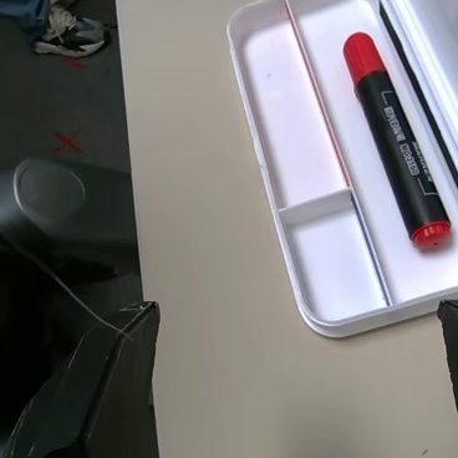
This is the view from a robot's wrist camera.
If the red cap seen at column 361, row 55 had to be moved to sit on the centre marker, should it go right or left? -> Left
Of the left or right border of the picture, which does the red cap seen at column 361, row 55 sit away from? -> Left
